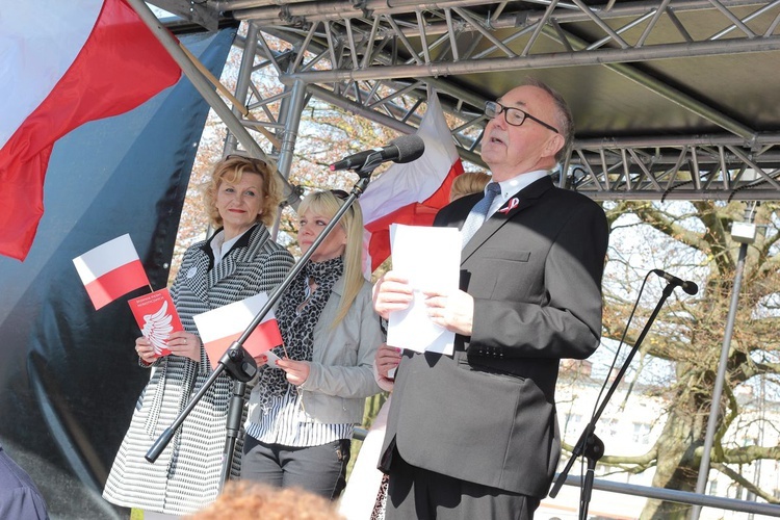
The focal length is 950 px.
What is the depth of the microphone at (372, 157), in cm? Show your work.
Edge pixels: (332, 171), (424, 143)
Actual span across the line of sight ~ 28.6 cm
Span in pixels = sqrt((424 - 332)**2 + (171 - 143)**2) = 96 px
Depth = focal length * actual span / span in pixels = 950 * 28.6 / 96 = 283.0 cm
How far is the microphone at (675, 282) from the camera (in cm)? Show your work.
Edge pixels: (651, 271), (698, 288)
Actual span across the line of sight ~ 22.5 cm
Span in pixels = sqrt((698 - 651)**2 + (288 - 271)**2) = 50 px
Depth = focal length * actual span / span in pixels = 950 * 22.5 / 50 = 427.5 cm
